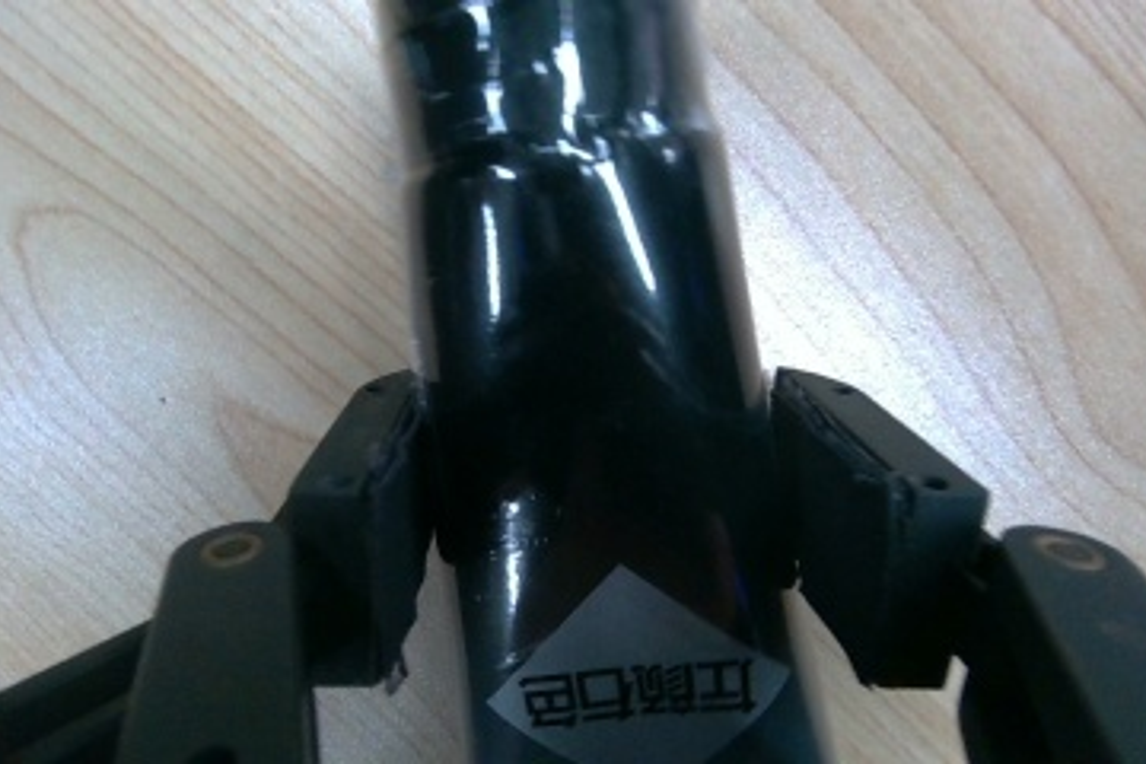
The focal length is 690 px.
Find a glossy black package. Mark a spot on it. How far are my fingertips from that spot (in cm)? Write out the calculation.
Where the fingertips would meet: at (597, 421), depth ≈ 11.2 cm
Glossy black package: at (606, 526), depth ≈ 7.7 cm
Ahead = object depth - fingertip depth = 7.7 - 11.2 = -3.5 cm
Right of the fingertips ≈ -0.2 cm
Down from the fingertips ≈ 1.0 cm
Straight-line distance = √(ahead² + right² + down²) = √((-3.5)² + (-0.2)² + 1.0²) = 3.6 cm
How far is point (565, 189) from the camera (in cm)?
7.4
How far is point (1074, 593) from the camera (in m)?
0.059
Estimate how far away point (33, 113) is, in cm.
10.7
